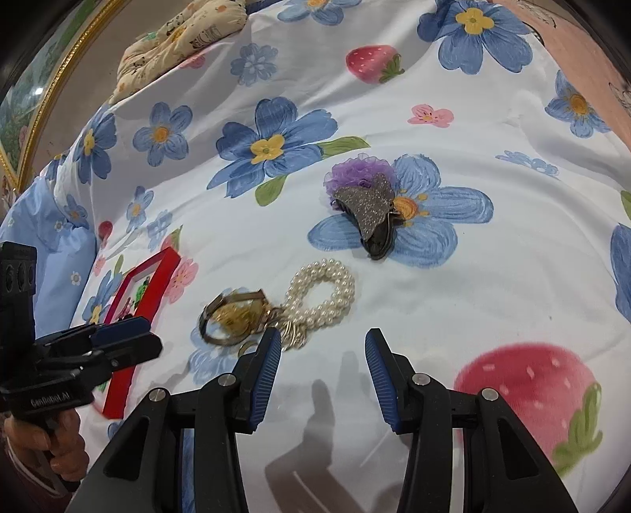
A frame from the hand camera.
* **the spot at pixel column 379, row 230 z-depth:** 18.9 cm
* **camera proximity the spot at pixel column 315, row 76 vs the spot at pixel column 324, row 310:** the spot at pixel column 324, row 310
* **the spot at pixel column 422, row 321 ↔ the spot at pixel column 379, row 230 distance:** 7.9 cm
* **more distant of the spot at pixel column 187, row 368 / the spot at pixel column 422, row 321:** the spot at pixel column 187, row 368
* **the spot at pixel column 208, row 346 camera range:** 21.5 cm
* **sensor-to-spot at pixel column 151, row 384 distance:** 20.9 cm
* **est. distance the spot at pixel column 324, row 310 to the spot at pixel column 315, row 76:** 47.3 cm
